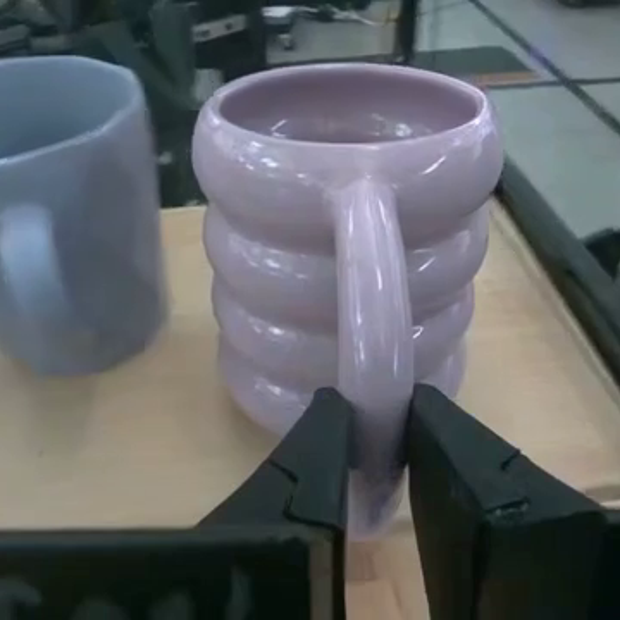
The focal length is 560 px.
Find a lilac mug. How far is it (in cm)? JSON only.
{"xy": [347, 152], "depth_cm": 11.2}
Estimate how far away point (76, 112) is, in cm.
21.9
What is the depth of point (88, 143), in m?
0.166
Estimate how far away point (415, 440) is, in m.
0.091
